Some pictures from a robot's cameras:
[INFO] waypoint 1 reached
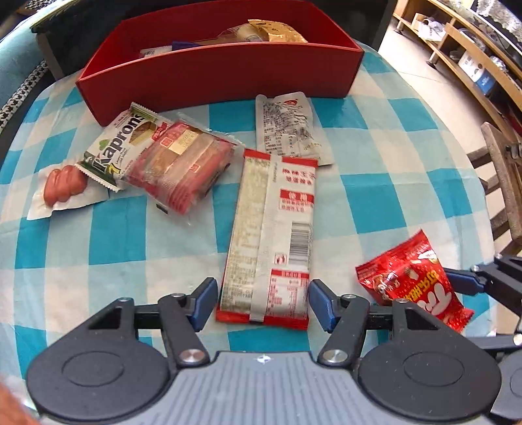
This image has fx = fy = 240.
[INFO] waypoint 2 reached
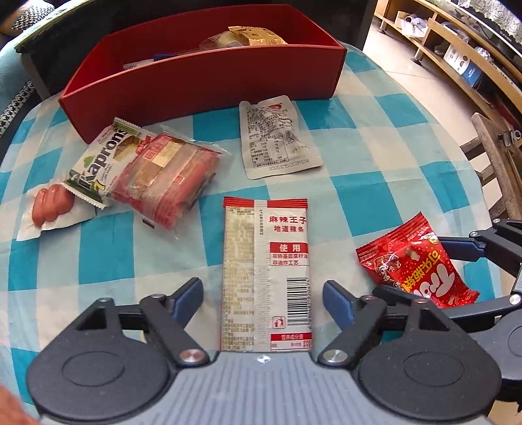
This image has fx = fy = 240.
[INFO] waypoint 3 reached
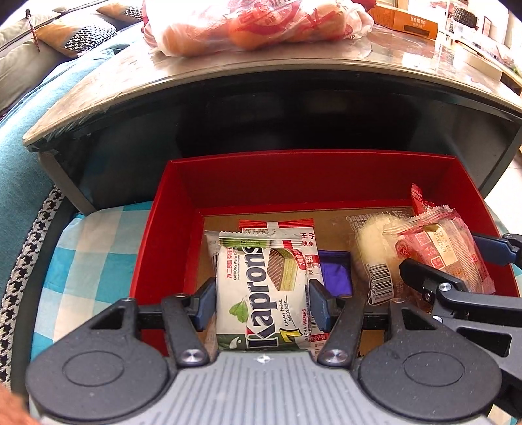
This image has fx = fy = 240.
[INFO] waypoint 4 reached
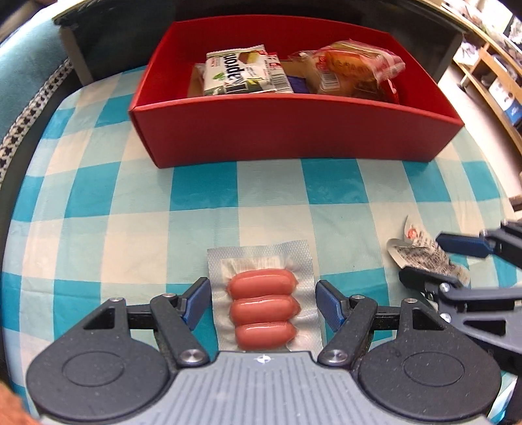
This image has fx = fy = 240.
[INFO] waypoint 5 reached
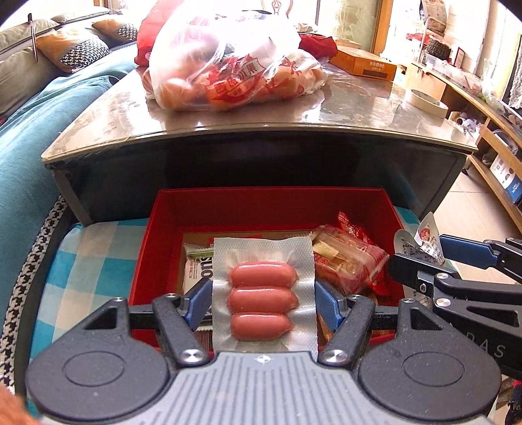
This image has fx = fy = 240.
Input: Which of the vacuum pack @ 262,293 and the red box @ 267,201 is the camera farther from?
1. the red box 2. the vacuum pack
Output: 1
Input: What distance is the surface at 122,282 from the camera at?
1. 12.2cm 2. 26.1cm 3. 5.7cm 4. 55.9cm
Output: 2
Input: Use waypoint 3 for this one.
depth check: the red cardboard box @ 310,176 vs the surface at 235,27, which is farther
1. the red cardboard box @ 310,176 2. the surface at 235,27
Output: 1
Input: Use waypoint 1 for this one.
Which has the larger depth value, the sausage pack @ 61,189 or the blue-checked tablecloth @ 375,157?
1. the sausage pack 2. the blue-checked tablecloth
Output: 2
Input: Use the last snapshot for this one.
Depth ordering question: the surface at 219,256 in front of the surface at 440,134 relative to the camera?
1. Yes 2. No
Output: 1
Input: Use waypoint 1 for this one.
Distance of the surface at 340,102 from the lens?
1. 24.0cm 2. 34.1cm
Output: 1
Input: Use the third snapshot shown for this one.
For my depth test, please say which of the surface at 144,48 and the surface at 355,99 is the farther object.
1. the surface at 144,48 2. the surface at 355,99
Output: 1
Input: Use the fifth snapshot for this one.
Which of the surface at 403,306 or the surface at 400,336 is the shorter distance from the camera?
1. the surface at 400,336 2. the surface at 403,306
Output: 1
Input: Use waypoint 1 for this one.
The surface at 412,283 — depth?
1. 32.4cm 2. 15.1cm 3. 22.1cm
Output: 2
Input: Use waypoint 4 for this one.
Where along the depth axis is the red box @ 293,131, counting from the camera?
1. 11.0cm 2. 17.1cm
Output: 2
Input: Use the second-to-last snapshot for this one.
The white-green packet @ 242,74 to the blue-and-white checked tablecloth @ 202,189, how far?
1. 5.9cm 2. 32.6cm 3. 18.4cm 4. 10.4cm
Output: 4
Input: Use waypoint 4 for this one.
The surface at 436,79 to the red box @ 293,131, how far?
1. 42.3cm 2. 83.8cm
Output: 1
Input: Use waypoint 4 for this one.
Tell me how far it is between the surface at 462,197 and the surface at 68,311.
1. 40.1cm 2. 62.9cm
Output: 1
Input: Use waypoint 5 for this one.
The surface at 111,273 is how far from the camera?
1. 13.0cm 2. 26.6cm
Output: 2
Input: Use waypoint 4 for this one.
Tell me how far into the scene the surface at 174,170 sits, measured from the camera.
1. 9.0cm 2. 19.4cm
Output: 2
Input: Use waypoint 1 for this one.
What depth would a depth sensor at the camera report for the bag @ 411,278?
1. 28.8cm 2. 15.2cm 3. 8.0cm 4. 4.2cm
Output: 2
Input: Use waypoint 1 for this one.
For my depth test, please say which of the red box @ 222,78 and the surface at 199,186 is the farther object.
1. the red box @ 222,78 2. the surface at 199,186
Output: 1
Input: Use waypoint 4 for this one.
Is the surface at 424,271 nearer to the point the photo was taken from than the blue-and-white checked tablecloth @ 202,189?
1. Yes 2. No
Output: 1
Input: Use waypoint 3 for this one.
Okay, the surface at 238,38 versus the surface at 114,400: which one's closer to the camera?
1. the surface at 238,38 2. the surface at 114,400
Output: 2
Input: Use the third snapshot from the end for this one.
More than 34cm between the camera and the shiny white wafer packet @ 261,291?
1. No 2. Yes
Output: 1
